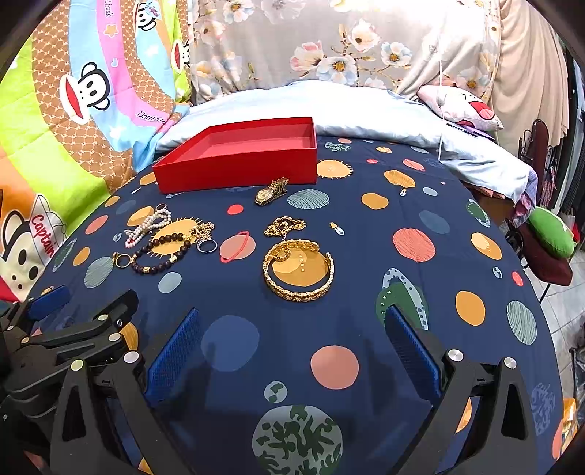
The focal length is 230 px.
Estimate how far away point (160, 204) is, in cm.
27.7
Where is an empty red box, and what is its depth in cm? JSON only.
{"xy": [238, 168], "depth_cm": 27.6}
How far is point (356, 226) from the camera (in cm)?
22.5
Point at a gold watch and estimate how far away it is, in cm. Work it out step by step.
Position in the image: (270, 193)
Edge pixels: (254, 201), (288, 181)
Size in pixels = √((288 - 254)² + (201 - 181)²) = 39 px
Actual size ≈ 4.8 cm
Depth = focal length × actual size / size in pixels = 230 × 4.8 / 39 = 28.3 cm
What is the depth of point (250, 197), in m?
0.275
